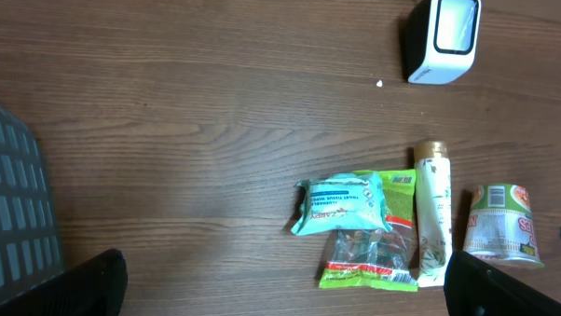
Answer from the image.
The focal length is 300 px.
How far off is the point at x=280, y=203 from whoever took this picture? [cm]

41.9 centimeters

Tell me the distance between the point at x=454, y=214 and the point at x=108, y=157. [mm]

515 millimeters

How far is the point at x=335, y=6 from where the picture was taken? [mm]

490 millimeters

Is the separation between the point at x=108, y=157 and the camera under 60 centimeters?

yes

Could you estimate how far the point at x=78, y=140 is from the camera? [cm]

37.2 centimeters

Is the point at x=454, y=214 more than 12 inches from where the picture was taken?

yes

